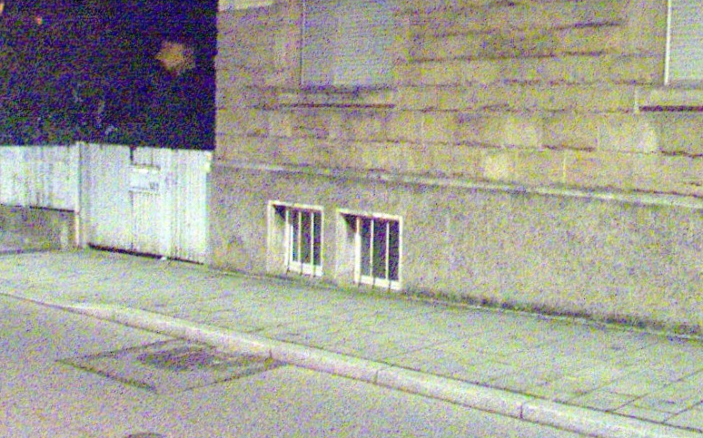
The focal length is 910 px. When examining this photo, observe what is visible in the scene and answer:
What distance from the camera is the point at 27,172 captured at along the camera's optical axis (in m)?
15.2

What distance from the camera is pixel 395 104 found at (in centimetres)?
887

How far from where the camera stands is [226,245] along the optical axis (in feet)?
36.4

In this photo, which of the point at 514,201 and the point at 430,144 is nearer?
the point at 514,201

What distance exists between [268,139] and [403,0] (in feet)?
8.56

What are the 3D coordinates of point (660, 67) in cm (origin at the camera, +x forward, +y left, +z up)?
(672, -240, 113)

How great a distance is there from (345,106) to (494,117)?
6.79 feet

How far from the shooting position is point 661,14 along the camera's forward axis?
22.0 feet

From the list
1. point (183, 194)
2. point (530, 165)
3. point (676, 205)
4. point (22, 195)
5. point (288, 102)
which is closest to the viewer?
point (676, 205)

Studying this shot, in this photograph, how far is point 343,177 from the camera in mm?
9396

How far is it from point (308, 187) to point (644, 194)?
407cm

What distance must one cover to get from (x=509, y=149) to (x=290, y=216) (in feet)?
11.2

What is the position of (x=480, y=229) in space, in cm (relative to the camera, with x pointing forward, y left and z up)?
(803, -115, -9)

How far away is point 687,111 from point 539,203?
1533mm

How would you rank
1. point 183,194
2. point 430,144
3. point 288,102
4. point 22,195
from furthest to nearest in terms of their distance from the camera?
point 22,195 → point 183,194 → point 288,102 → point 430,144

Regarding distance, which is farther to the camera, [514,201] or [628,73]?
[514,201]

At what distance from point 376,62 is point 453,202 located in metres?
1.89

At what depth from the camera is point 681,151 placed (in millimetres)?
6509

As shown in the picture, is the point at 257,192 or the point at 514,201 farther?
the point at 257,192

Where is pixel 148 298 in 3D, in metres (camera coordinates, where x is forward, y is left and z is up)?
(9.45, 1.97, -0.75)

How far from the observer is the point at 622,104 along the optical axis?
689 cm

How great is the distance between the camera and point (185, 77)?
91.6 ft

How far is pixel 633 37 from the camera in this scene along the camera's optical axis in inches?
267
